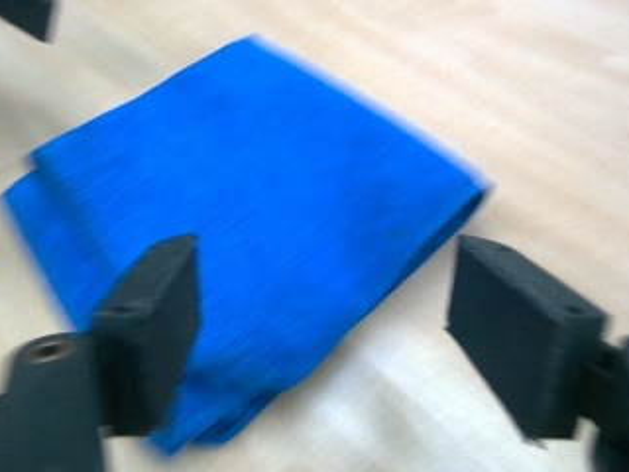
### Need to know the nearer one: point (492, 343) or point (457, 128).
Point (492, 343)

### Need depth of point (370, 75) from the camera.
About 0.245m

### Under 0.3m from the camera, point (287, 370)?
Yes

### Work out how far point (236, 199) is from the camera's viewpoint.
About 0.175m

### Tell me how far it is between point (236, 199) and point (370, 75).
About 0.122m

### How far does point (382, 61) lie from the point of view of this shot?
About 0.252m

